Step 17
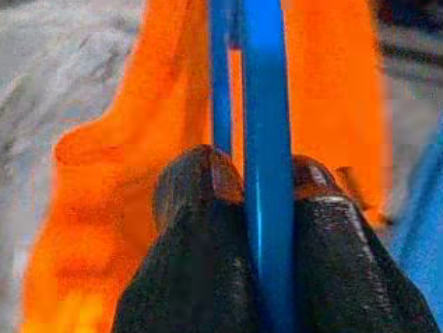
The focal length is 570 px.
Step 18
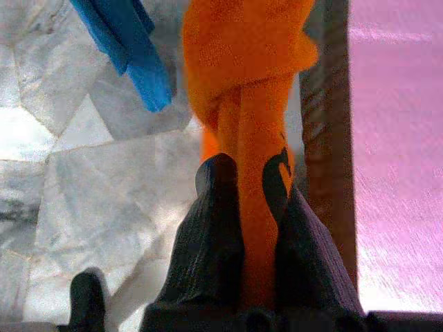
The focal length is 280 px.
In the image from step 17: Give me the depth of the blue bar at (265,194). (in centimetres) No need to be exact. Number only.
7

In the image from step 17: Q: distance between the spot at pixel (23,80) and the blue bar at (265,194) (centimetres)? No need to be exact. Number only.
141

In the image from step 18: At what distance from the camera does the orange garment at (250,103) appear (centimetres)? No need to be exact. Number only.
7

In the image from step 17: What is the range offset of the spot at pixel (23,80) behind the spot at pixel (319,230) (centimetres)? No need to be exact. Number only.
130

